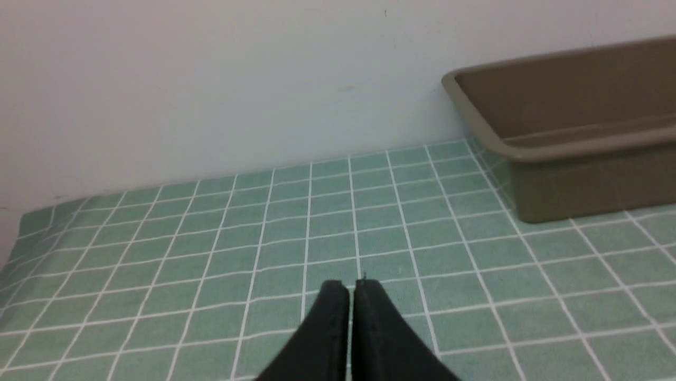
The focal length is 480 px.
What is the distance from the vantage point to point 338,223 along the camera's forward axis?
0.471 m

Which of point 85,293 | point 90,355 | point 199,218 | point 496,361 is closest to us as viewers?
point 496,361

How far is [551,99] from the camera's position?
55.1 cm

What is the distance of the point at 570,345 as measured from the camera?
31.5cm

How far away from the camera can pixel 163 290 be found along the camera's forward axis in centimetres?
42.1

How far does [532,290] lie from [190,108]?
405mm

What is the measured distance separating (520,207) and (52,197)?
1.798ft

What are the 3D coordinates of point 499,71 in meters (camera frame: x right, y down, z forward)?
(0.177, -0.138, 0.530)

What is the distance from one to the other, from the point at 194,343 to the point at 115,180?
31.4cm

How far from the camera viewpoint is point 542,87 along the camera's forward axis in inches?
21.39

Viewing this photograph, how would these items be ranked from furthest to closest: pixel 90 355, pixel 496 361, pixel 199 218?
pixel 199 218 > pixel 90 355 > pixel 496 361

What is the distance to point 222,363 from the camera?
34.2 cm

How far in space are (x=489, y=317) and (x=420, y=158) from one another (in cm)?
25.4

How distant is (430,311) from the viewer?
0.357 meters

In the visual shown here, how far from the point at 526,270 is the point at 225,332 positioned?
24.1 cm

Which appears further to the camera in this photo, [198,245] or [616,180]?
[198,245]

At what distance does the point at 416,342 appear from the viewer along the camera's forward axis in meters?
0.086

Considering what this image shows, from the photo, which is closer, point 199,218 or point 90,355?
point 90,355

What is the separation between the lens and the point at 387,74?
1.777 ft

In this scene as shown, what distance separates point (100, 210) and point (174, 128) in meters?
0.129

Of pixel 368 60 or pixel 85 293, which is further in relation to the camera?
pixel 368 60

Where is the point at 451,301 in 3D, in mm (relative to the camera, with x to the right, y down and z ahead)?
(84, 80, 363)

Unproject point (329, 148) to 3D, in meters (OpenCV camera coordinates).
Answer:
(-0.013, -0.059, 0.587)
